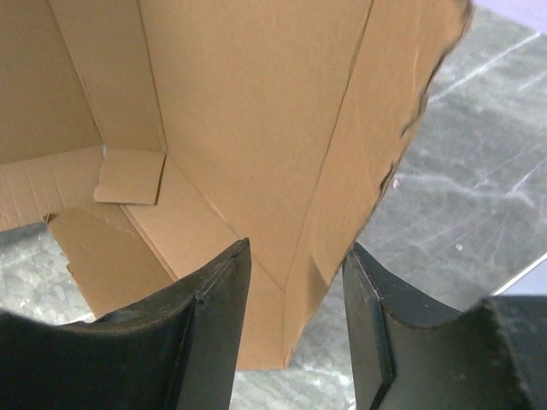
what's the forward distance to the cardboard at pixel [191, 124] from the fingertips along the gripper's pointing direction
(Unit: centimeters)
14.2 centimeters

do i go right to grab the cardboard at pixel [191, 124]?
no

